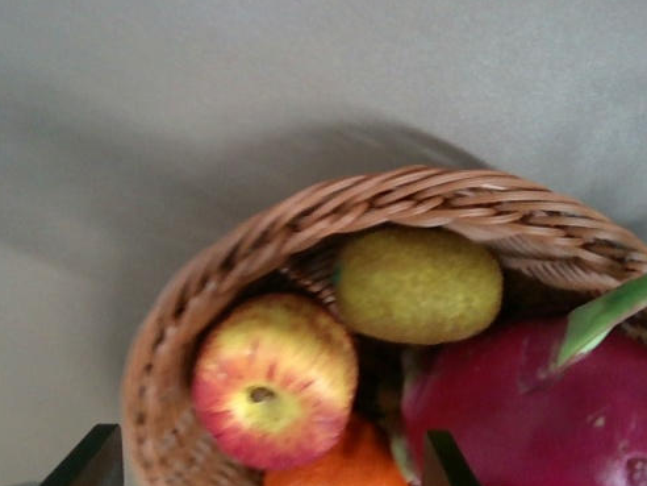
Query: A hand reaching in from which edge of the photo is less likely to knock the wicker basket at (554, 243), left or right?
Result: left
Query: If a pan meant to centre the wicker basket at (554, 243) went the right way but far too far, which edge of the view would the wicker basket at (554, 243) drift toward, right or left?
Result: left
